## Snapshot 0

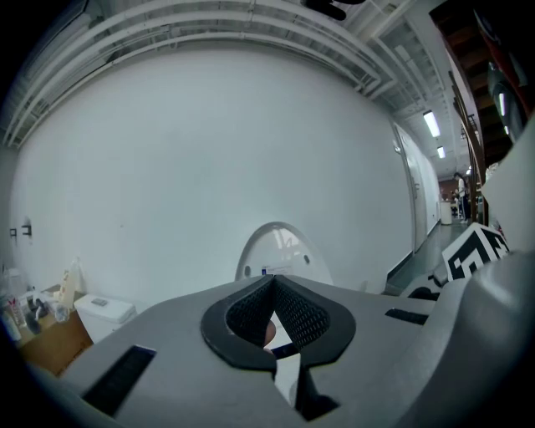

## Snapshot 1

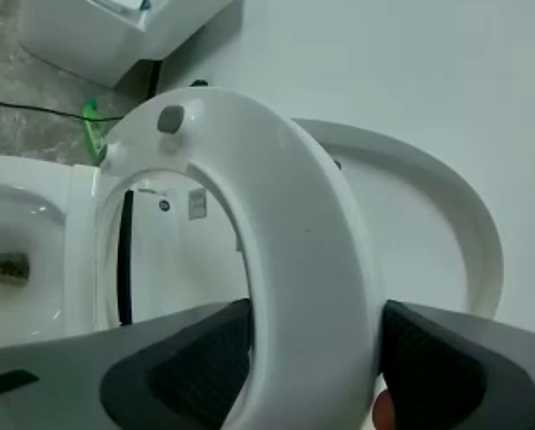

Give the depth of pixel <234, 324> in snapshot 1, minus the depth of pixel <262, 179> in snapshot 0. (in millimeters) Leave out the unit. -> -509
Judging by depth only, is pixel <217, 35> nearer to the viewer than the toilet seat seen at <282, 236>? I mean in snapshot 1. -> no
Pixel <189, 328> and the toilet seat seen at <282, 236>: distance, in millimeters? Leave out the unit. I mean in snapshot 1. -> 43
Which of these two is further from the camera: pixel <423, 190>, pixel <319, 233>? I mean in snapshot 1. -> pixel <423, 190>
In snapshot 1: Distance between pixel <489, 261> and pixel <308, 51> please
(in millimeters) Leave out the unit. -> 501
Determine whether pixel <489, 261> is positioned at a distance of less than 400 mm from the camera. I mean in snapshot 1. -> yes
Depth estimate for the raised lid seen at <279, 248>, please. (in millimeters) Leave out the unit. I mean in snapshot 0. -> 541
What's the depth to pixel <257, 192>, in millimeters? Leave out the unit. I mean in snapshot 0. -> 585
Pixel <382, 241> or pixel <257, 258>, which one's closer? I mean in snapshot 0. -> pixel <257, 258>
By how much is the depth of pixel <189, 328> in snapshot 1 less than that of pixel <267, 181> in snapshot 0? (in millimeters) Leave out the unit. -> 527
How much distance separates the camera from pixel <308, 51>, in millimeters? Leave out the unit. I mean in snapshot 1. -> 477
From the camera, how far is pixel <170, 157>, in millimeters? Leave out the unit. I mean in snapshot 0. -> 488
